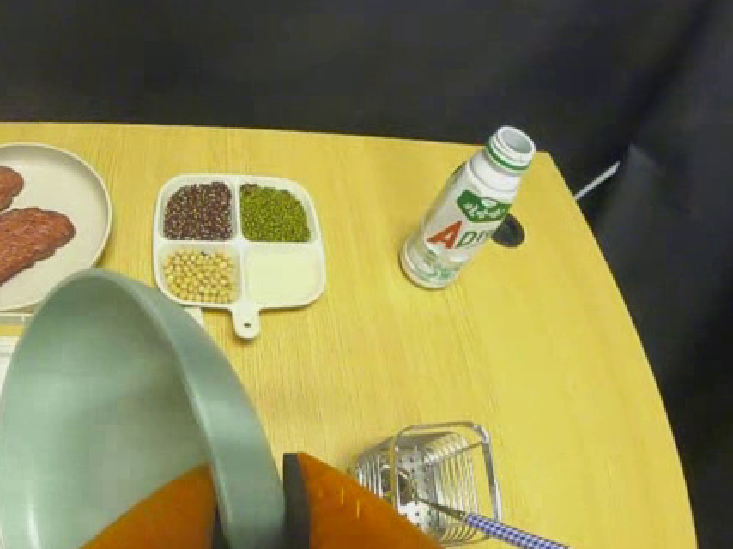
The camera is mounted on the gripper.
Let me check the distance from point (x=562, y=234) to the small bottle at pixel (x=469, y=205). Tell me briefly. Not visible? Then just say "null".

Point (x=562, y=234) and the small bottle at pixel (x=469, y=205) sit about 27.2 cm from each other.

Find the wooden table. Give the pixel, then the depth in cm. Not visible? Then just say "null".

(x=527, y=357), 55.0 cm

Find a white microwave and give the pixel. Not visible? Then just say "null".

null

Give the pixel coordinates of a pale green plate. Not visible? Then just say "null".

(x=109, y=426)

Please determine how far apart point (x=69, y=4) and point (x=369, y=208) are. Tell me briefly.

Between point (x=69, y=4) and point (x=369, y=208), the distance is 43.0 cm.

